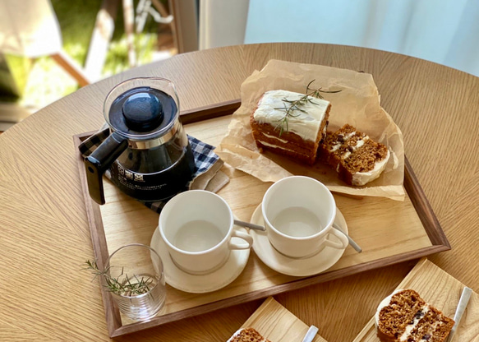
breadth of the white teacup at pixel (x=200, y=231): 9.3 centimeters
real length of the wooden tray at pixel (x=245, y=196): 44.0 centimeters
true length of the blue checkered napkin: 18.0 centimeters
